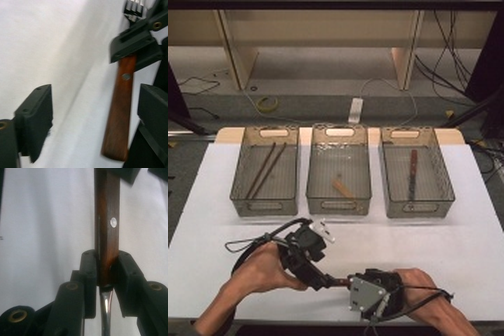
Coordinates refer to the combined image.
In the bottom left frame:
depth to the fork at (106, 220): 77 mm
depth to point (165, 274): 199 mm
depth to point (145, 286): 65 mm
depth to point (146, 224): 204 mm
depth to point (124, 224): 185 mm
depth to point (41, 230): 136 mm
